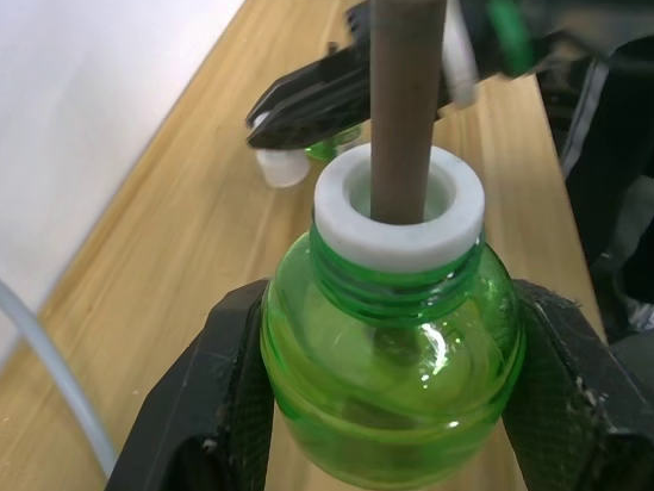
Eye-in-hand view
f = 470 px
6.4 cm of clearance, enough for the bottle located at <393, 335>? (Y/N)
Y.

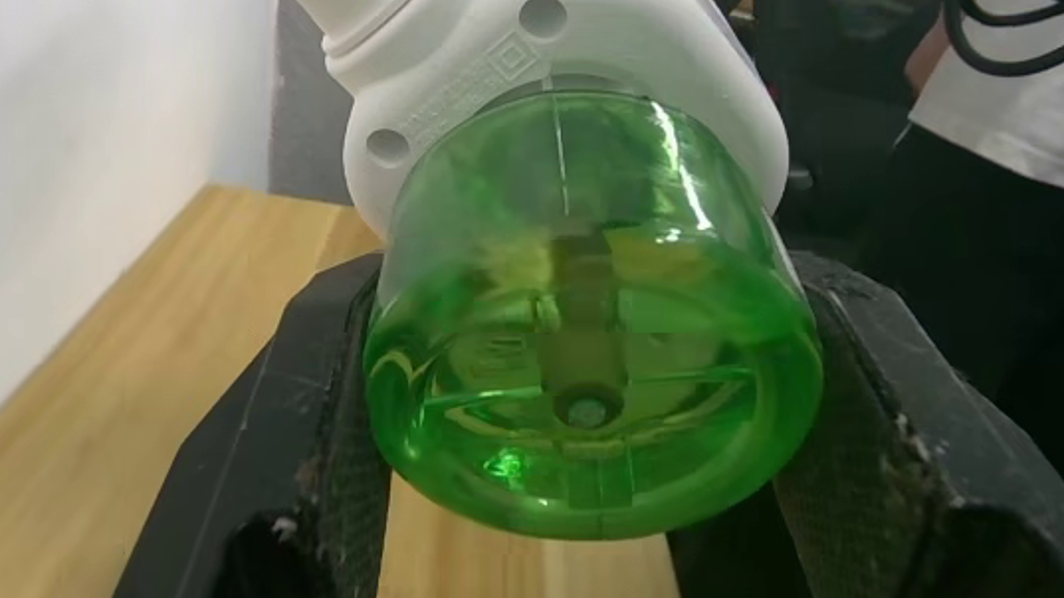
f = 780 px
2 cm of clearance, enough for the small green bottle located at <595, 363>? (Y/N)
N.

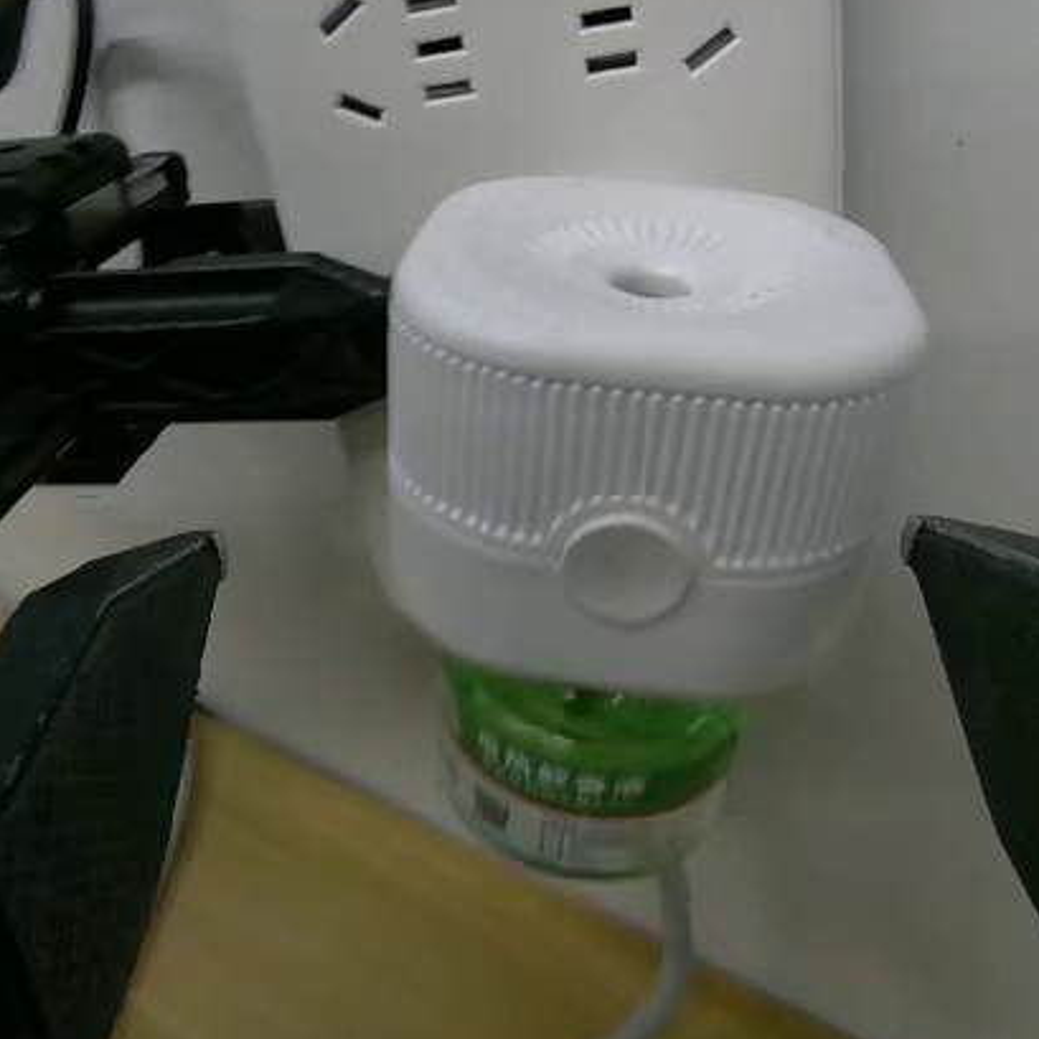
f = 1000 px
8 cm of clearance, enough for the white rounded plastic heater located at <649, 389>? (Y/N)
Y.

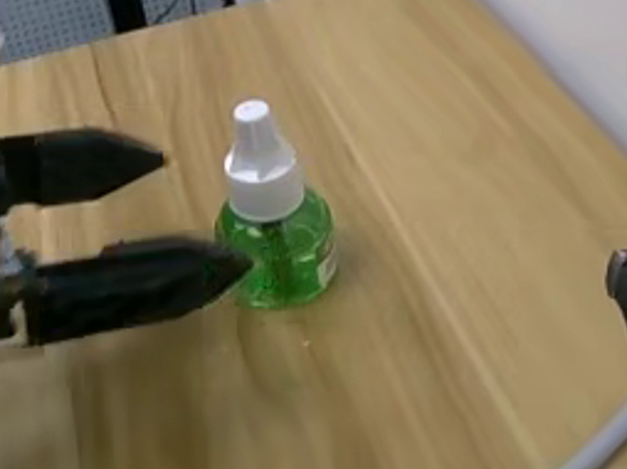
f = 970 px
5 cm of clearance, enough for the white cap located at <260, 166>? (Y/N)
Y.

